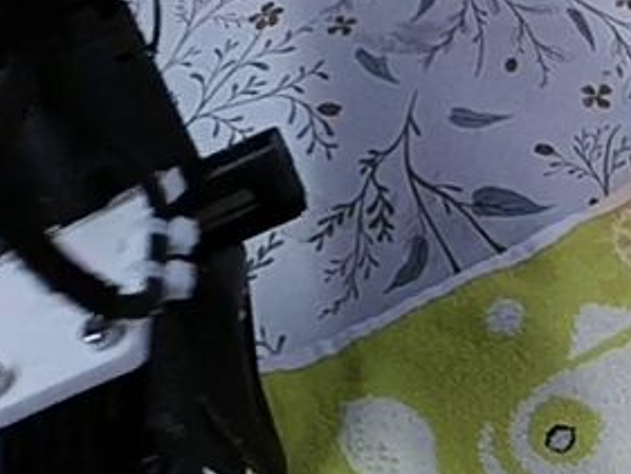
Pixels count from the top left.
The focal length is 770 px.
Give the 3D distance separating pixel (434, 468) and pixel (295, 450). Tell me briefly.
approx 2 inches
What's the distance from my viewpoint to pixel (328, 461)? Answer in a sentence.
That's 10 inches.
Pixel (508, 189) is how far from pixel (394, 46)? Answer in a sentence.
They're about 4 inches apart.
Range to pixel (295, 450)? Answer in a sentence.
I'd say 10 inches.
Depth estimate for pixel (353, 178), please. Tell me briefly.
About 13 inches from the camera.
